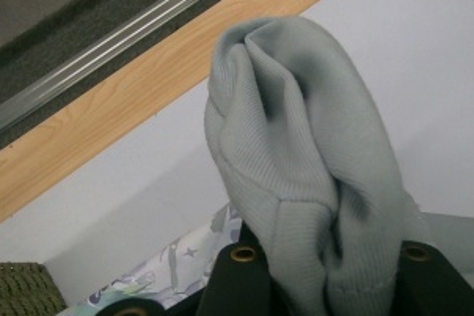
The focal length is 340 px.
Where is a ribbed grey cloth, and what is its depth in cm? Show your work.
Position in the image: (298, 145)
Opposite edges: (246, 221), (394, 159)
Size in pixels = √((394 − 246)² + (221 − 159)²) = 160 px
True size ≈ 3.5 cm
Distance from the camera = focal length × true size ÷ size in pixels = 340 × 3.5 ÷ 160 = 7.4 cm
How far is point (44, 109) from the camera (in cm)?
117.1
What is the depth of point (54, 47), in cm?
121.8
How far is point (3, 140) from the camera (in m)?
1.156
